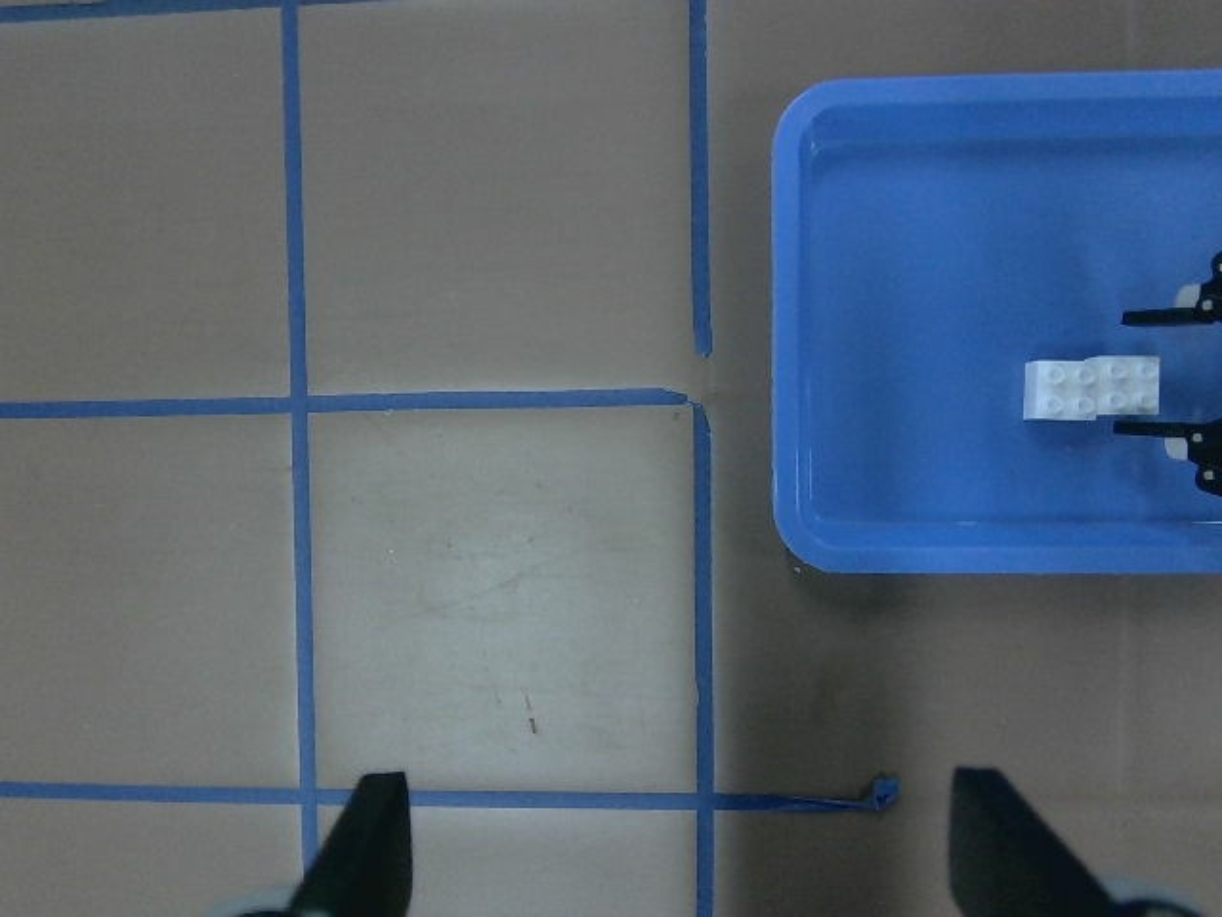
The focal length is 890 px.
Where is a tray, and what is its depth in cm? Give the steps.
Location: (974, 224)
Edges: (997, 77), (997, 570)
Size in the image = 570 − 77 = 493 px
Real size ≈ 26.2 cm
Distance from the camera = focal length × real size / size in the image = 890 × 26.2 / 493 = 47.3 cm
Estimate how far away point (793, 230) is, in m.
0.48
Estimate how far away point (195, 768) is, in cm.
54.5
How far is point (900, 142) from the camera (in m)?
0.50
